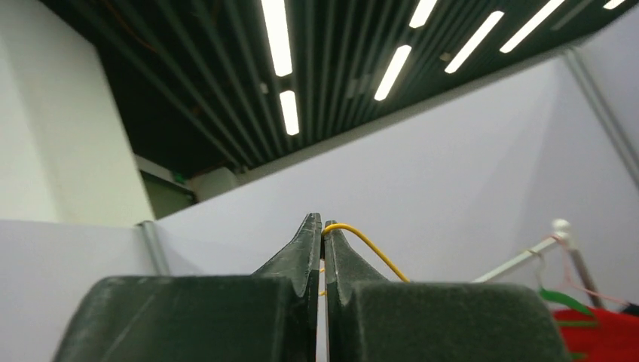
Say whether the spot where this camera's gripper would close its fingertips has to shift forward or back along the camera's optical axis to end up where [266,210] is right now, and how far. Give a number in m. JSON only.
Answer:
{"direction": "forward", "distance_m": 0.651}

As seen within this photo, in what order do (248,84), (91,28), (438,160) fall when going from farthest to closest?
(248,84), (91,28), (438,160)

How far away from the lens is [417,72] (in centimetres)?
346.3

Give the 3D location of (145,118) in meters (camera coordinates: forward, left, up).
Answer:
(2.513, 1.403, 0.516)

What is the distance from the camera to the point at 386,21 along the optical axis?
2573 millimetres

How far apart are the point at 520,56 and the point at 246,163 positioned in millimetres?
3496

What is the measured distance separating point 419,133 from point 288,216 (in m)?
0.404

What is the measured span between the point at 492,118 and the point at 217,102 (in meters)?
2.356

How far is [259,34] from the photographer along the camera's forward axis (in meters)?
2.179

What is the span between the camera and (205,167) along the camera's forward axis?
12.057 feet

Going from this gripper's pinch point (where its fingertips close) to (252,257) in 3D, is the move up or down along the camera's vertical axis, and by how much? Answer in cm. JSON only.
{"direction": "down", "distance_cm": 15.7}

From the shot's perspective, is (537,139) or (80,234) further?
(537,139)

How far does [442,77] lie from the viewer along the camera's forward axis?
3738mm

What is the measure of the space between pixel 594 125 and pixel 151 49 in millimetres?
2146

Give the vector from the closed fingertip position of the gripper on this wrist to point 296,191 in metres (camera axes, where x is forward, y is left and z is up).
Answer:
(0.665, 0.071, 0.001)

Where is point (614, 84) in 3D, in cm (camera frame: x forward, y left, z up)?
(84.9, -76.3, 26.2)

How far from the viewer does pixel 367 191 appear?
2.708 ft

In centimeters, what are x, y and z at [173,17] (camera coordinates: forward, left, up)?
(175.8, 82.8, 90.9)

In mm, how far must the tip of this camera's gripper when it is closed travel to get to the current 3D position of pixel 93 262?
591

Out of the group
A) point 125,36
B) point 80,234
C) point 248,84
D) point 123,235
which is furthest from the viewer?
point 248,84

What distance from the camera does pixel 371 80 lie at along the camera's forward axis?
332.5 centimetres

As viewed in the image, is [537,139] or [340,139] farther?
[340,139]

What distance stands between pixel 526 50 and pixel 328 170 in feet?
12.997

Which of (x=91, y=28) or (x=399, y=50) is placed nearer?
(x=91, y=28)

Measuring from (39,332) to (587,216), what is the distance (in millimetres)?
1144

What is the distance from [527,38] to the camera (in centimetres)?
344.2

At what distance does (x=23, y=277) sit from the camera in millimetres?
436
